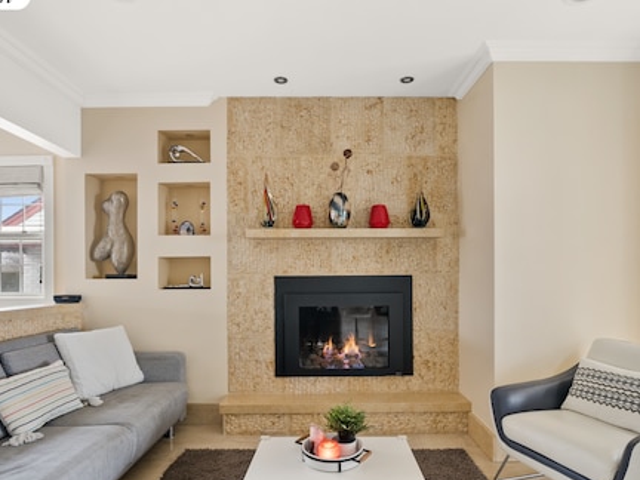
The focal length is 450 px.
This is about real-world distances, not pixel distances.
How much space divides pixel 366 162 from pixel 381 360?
1602 mm

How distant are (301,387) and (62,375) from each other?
5.42ft

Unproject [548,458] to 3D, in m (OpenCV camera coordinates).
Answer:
(1.09, 1.04, 2.04)

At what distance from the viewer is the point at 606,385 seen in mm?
2223

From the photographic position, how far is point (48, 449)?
2.02 meters

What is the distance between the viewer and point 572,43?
9.27ft

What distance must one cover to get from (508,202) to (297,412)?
2057mm

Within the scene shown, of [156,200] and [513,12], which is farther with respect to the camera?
[156,200]

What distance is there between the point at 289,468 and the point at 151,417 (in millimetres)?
1029

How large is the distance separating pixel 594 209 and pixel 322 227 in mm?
1905

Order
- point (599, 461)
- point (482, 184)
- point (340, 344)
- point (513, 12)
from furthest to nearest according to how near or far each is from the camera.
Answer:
point (340, 344) → point (482, 184) → point (513, 12) → point (599, 461)

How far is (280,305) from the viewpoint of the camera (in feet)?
11.9

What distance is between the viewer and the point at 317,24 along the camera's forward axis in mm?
2646

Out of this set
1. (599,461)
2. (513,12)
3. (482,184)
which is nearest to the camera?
(599,461)

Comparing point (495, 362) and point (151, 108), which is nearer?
point (495, 362)

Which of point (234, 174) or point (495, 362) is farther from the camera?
point (234, 174)

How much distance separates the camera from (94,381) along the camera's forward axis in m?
2.90

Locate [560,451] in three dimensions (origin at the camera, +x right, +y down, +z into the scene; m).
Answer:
(1.10, 0.97, 1.96)

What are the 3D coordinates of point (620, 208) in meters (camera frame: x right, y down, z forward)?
(1.91, -0.20, 2.81)

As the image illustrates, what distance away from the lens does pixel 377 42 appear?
2.84m

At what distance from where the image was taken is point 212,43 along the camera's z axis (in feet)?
9.49

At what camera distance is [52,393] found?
2514 millimetres

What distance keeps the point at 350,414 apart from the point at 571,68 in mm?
2523
